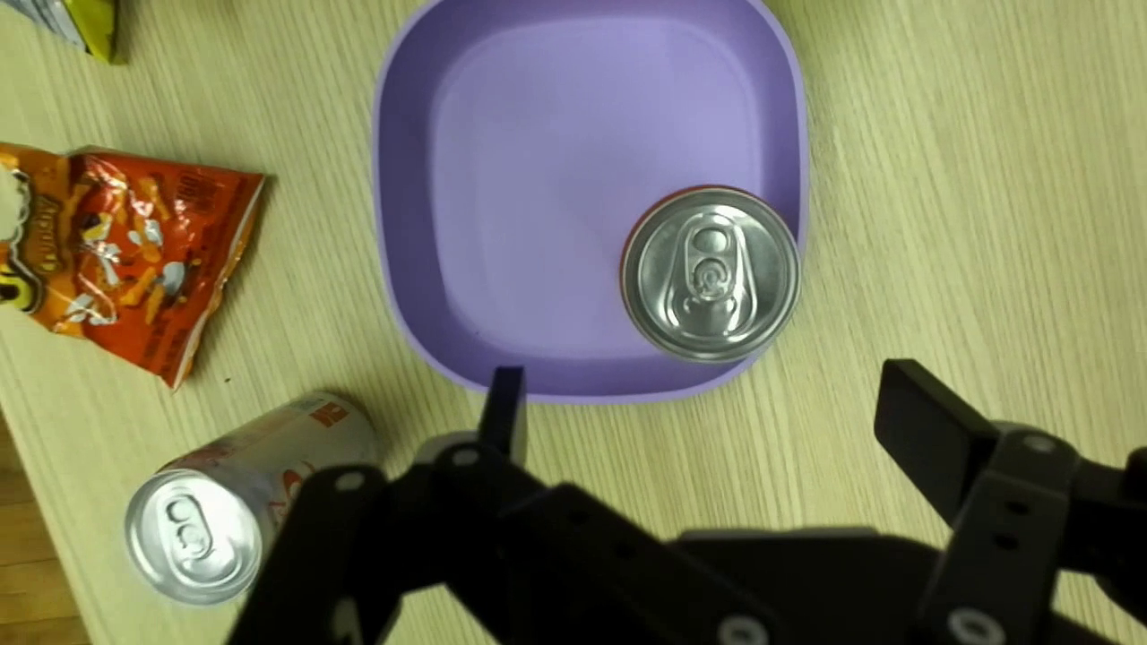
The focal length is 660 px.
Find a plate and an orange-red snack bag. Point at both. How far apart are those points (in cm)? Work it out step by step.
Plate: at (574, 135), depth ≈ 30.6 cm
Orange-red snack bag: at (171, 259), depth ≈ 30.3 cm
Difference in the image plane ≈ 19.5 cm
Depth difference = 30.6 - 30.3 = 0.3 cm
Distance = √(difference in the image plane² + depth difference²) = √(19.5² + 0.3²) = 19.5 cm
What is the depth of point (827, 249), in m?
0.301
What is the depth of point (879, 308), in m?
0.302
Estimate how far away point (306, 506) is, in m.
0.102
